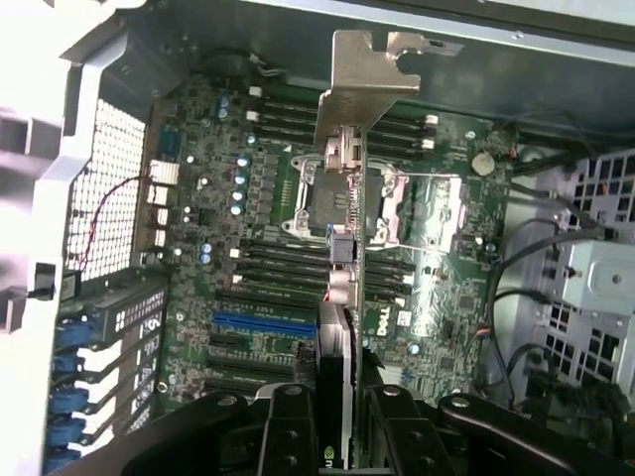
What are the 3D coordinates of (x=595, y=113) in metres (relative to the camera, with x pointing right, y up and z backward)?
(0.207, 0.096, -0.286)

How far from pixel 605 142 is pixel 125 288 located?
1.312ft

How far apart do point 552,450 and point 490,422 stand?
0.045 ft

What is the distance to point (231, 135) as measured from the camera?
0.335 meters

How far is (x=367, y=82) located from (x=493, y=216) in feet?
0.910

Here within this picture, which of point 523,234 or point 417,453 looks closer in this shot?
point 417,453

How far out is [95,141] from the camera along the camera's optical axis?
229 mm

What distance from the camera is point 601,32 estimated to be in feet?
0.618

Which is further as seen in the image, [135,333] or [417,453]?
[135,333]

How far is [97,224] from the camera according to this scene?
246mm

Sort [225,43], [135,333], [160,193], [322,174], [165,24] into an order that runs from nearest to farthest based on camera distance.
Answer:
[165,24]
[225,43]
[135,333]
[160,193]
[322,174]

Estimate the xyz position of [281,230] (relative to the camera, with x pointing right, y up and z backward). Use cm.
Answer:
(-3.1, 1.0, -34.1)

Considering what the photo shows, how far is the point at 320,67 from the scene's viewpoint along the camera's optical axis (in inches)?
11.42

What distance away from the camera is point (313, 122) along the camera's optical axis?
33.4cm

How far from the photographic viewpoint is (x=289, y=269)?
341 millimetres

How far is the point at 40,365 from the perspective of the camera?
19.4 centimetres

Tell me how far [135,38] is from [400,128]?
21.1cm

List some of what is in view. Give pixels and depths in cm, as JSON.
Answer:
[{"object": "gpu", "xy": [337, 337], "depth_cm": 13.3}, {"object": "CPU socket", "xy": [301, 198], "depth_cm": 33.7}]
